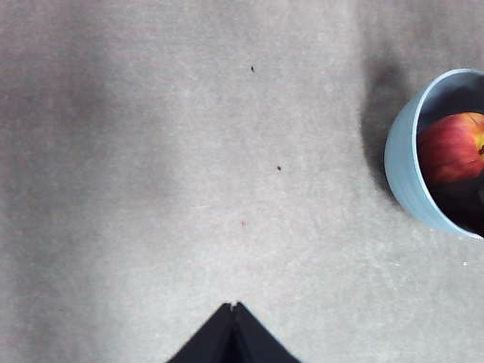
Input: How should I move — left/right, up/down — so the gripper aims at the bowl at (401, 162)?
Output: 11.2 cm right / 1.2 cm up
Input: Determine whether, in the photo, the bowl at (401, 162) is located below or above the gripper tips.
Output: above
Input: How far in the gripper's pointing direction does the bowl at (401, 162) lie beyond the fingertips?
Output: 18.1 cm
